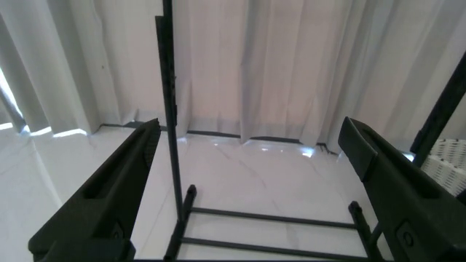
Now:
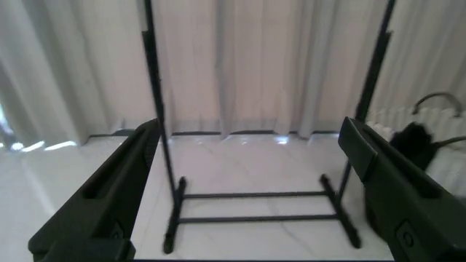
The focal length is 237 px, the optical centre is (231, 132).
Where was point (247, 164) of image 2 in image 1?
[266, 178]
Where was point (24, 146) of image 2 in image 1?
[32, 130]
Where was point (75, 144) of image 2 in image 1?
[85, 132]
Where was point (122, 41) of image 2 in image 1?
[141, 26]
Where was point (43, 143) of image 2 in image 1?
[51, 128]
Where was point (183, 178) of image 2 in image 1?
[192, 187]
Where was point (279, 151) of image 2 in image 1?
[304, 165]
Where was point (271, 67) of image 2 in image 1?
[305, 68]
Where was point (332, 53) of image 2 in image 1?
[381, 59]
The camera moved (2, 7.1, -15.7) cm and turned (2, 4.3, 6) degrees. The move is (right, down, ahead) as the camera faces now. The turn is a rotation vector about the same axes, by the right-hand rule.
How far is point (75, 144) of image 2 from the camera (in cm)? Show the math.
Match in image 1: (85, 132)
Lens distortion: small
With the camera's turn undone = (85, 132) rotated by (-2, -4.3, -6) degrees = (60, 158)
Parallax in x = 60 - 75 = -15 px
Pixels from centre = 60 - 231 = -171 px
Depth = (focal length * move right - pixels from centre * move ahead) / parallax = (237 * 2 - (-171) * (-15.7)) / (-15) = (474 - 2684.7) / (-15) = -2210.7 / (-15) = 147.4 cm
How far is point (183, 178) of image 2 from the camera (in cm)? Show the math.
Match in image 1: (192, 187)
Lens distortion: small
With the camera's turn undone = (192, 187) rotated by (-2, -4.3, -6) degrees = (180, 201)
Parallax in y = 201 - 178 = 23 px
Pixels from centre = 201 - 132 = 69 px
Depth = (focal length * move down - pixels from centre * move ahead) / parallax = (237 * 7.1 - 69 * (-15.7)) / 23 = (1682.7 - (-1083.3)) / 23 = 2766 / 23 = 120.3 cm
